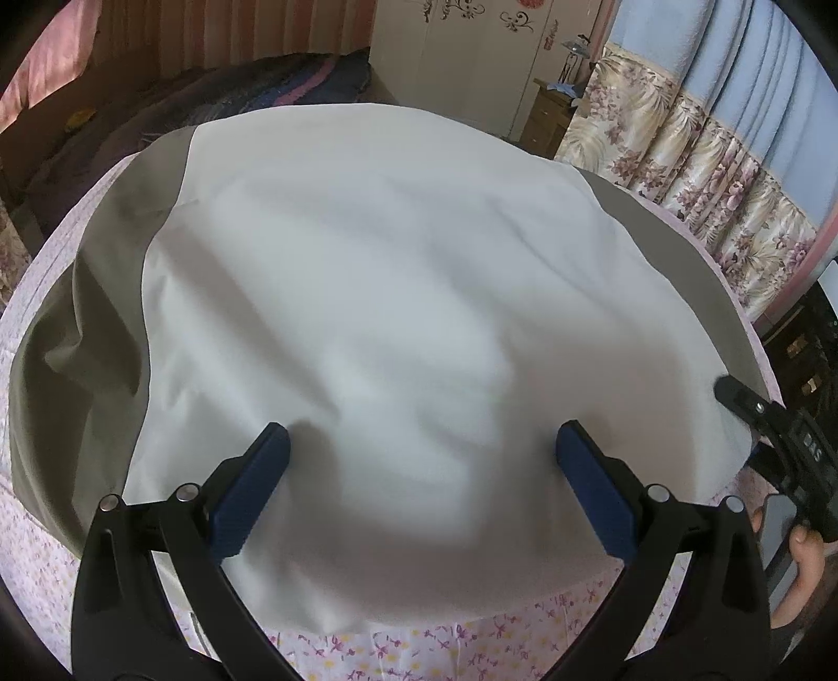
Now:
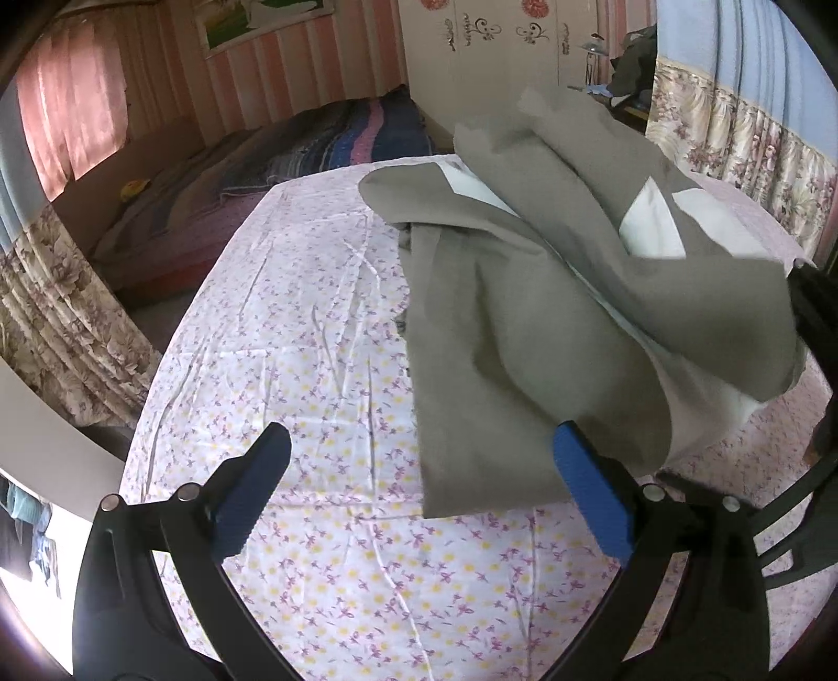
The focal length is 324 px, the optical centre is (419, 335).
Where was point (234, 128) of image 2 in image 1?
[193, 64]
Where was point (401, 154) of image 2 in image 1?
hidden
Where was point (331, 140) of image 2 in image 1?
[258, 94]
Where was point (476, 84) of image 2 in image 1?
[440, 59]
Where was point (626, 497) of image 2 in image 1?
on the gripper
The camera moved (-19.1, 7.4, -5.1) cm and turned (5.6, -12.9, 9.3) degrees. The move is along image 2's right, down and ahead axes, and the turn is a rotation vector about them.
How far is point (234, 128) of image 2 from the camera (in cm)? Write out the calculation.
Match in image 1: (193, 64)
Lens distortion: too large to triangulate
Estimated depth ≈ 237.8 cm
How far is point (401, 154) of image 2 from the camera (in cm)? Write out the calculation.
Match in image 1: hidden, so can't triangulate
Estimated depth ≈ 113.3 cm
